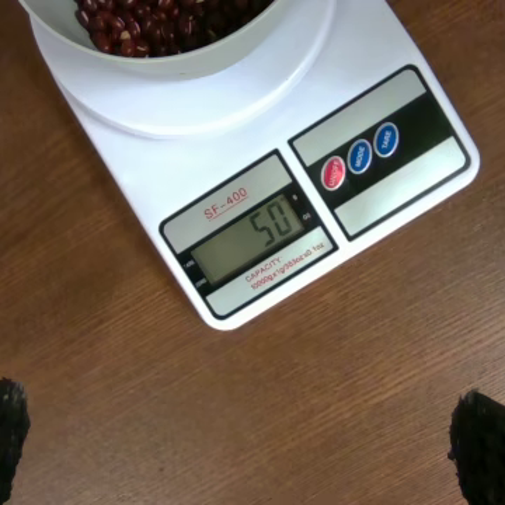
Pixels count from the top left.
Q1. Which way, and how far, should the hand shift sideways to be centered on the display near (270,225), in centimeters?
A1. right by 1.1 cm

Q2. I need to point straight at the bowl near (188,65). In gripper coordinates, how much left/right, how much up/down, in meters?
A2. left by 0.022 m and up by 0.061 m

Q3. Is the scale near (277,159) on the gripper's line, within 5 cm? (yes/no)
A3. yes

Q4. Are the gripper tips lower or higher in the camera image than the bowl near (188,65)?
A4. lower

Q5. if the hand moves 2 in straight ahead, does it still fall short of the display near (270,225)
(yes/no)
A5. yes

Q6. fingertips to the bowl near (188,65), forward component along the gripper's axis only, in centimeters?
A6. 11.4 cm

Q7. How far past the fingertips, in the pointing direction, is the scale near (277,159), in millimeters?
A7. 139 mm

